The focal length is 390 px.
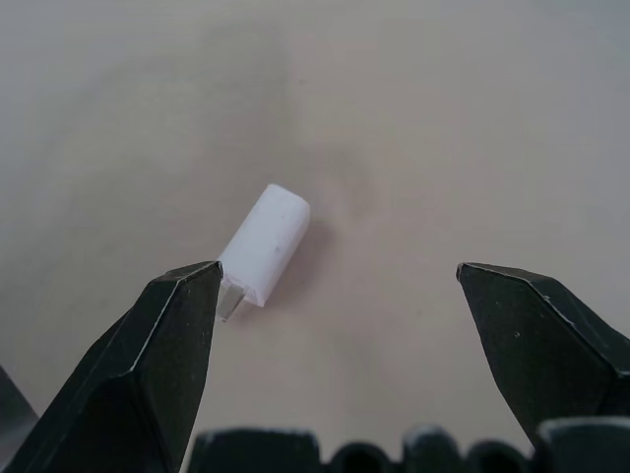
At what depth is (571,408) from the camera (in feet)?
0.209

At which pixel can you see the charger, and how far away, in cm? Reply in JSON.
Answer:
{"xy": [264, 244], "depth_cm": 17.1}

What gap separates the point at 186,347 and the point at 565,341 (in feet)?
0.221

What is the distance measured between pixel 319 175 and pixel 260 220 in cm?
5.7

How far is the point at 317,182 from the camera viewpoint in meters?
0.216

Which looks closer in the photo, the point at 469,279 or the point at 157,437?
the point at 157,437

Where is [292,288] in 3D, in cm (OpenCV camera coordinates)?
(-0.8, 2.5, 18.9)

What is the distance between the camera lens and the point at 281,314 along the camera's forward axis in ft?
0.598

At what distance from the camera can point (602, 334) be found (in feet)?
0.204

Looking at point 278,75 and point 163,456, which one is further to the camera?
point 278,75

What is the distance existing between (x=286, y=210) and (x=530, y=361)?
0.123m

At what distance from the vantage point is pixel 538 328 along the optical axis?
0.230 ft

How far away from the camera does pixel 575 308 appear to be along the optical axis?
6.7 centimetres

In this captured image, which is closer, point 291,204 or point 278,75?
point 291,204

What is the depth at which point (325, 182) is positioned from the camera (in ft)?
0.710

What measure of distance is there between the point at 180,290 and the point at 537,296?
0.218 ft

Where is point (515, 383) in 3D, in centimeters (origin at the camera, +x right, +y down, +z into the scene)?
(4.1, 2.9, 7.7)

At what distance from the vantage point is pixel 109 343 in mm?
62
